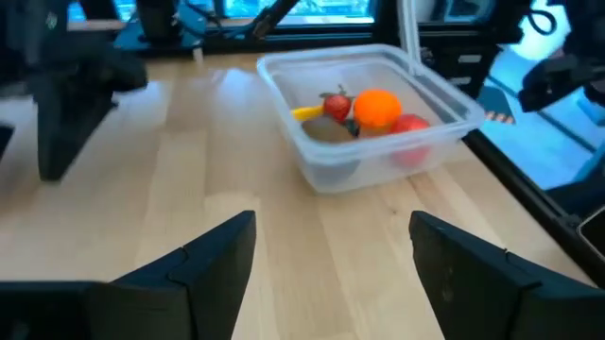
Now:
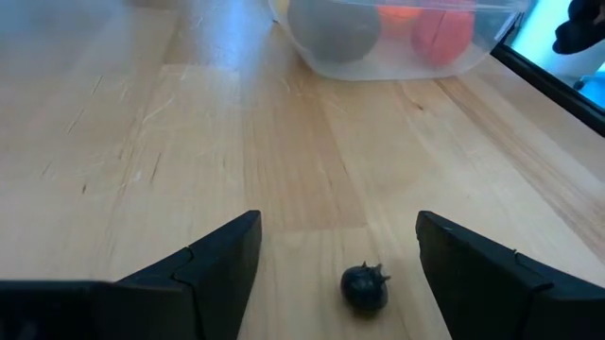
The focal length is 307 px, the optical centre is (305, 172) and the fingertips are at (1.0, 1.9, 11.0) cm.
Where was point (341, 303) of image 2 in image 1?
out of view
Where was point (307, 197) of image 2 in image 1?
[315, 312]
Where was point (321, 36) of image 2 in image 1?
[318, 171]
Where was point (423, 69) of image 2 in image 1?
[397, 173]
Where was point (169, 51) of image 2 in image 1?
[207, 184]
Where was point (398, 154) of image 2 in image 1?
[376, 263]
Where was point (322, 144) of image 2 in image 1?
[322, 259]
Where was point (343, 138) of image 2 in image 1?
[336, 250]
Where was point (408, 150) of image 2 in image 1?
[384, 258]
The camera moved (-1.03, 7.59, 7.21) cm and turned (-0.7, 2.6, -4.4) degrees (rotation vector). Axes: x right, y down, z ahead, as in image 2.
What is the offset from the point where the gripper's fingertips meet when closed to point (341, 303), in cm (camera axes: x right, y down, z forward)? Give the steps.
Same point in image 1: out of view, so can't triangulate
Estimated depth ≈ 9.4 cm
Right of the camera = (x − centre x) × depth / focal length = (341 − 305) × 9.4 / 307 = 1.1 cm
Down from the camera = (y − centre y) × depth / focal length = (303 − 172) × 9.4 / 307 = 4.0 cm
Offset = (right, down, depth) − fingertips = (1.1, 4.0, 9.4) − (1.0, 1.9, 11.0) = (0.1, 2.1, -1.6) cm
Between the fingers? maybe
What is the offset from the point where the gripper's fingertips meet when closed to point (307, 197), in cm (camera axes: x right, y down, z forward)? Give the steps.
Same point in image 1: (315, 312)
Lens distortion: small
Without the rotation = (315, 312) rotated by (0.7, -2.6, 4.4) degrees = (290, 307)
Shift in y = 307 − 197 = 110 px
Pixels from centre = 307 − 172 = 135 px
Depth = (focal length × move down − pixels from centre × move ahead) / shift = (307 × 7.59 − 135 × 7.21) / 110 = (2330.13 − 973.35) / 110 = 1356.78 / 110 = 12.3 cm
Right of the camera = (x − centre x) × depth / focal length = (307 − 305) × 12.3 / 307 = 0.1 cm
Down from the camera = (y − centre y) × depth / focal length = (197 − 172) × 12.3 / 307 = 1.0 cm
Offset = (right, down, depth) − fingertips = (0.1, 1.0, 12.3) − (1.0, 1.9, 11.0) = (-0.9, -0.9, 1.3) cm
Between the fingers? no
